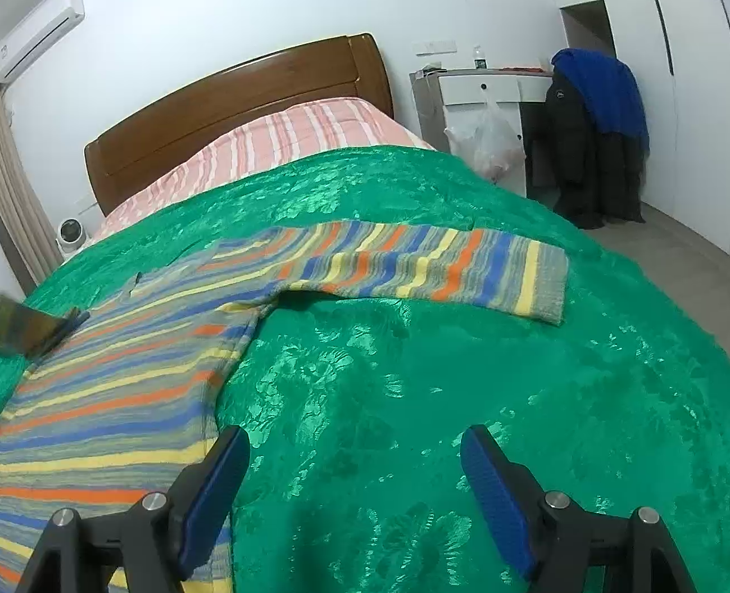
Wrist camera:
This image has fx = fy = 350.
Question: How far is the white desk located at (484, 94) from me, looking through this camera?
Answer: 146.1 centimetres.

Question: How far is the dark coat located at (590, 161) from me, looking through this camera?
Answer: 145.3 centimetres.

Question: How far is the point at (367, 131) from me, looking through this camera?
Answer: 142.3 centimetres.

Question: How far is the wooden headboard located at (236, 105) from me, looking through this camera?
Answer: 168.8 centimetres.

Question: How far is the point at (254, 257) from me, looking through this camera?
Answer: 41.4 centimetres.

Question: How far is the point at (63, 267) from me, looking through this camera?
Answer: 102.7 centimetres.

